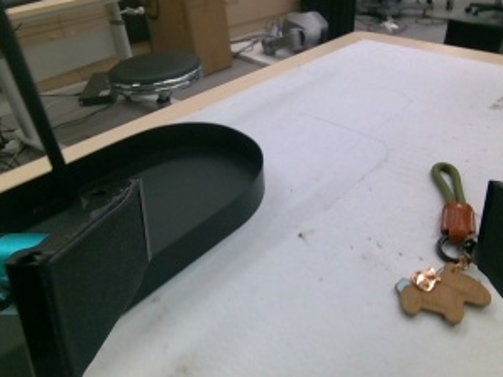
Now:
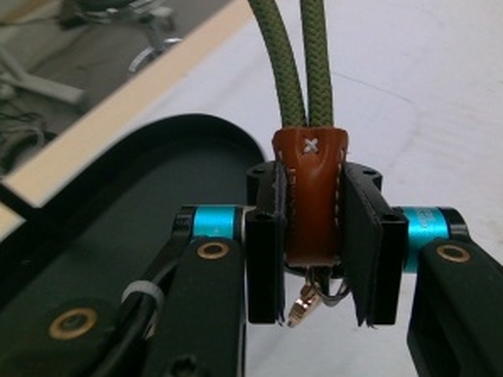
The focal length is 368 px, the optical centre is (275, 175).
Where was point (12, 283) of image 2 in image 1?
[18, 224]
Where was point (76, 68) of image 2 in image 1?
[85, 137]
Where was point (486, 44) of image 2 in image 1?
[444, 115]
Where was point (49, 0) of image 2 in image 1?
[78, 81]
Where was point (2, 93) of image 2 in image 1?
[8, 147]
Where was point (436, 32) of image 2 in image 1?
[406, 105]
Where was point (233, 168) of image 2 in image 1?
[232, 167]
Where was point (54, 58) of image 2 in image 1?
[67, 126]
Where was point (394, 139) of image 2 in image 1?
[366, 162]
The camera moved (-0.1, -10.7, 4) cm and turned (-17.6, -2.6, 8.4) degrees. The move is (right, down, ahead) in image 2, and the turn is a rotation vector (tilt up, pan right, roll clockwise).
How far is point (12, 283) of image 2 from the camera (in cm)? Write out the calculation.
In image 1: (18, 224)
Lens distortion: small
Corrected for the turn = (18, 224) rotated by (17.6, 2.6, -8.4) degrees = (45, 145)
Disparity in y = 145 − 283 = -138 px
Pixels from centre = 145 − 175 = -30 px
Depth = (focal length × move down − pixels from centre × move ahead) ÷ disparity = (368 × (-10.7) − (-30) × 4) ÷ (-138) = (-3937.6 − (-120)) ÷ (-138) = -3817.6 ÷ (-138) = 27.7 cm
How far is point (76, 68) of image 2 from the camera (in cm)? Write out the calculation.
In image 1: (85, 137)
Lens distortion: small
Corrected for the turn = (85, 137) rotated by (17.6, 2.6, -8.4) degrees = (81, 48)
Disparity in y = 48 − 68 = -20 px
Pixels from centre = 48 − 175 = -127 px
Depth = (focal length × move down − pixels from centre × move ahead) ÷ disparity = (368 × (-10.7) − (-127) × 4) ÷ (-20) = (-3937.6 − (-508)) ÷ (-20) = -3429.6 ÷ (-20) = 171.5 cm
